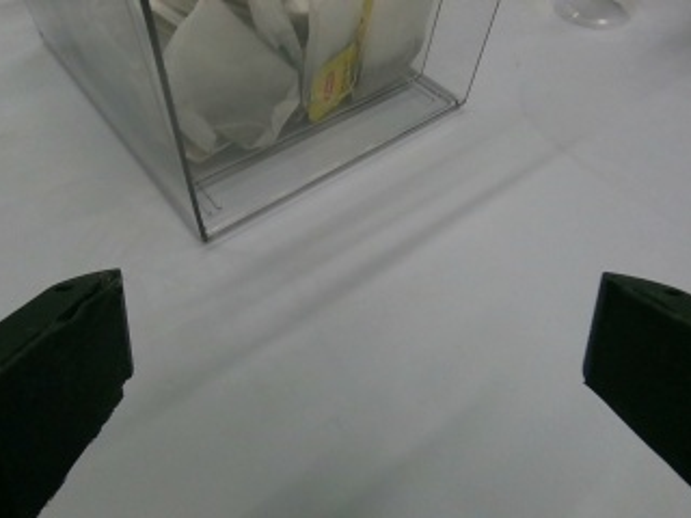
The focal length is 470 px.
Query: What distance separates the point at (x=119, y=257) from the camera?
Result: about 17.9 cm
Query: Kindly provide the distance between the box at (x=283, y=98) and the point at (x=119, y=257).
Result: about 9.7 cm
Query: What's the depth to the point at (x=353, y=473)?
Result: about 14.3 cm
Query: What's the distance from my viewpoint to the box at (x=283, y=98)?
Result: about 20.3 cm
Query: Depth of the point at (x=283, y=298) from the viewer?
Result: about 17.6 cm
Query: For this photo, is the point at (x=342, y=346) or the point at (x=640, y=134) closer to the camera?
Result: the point at (x=342, y=346)
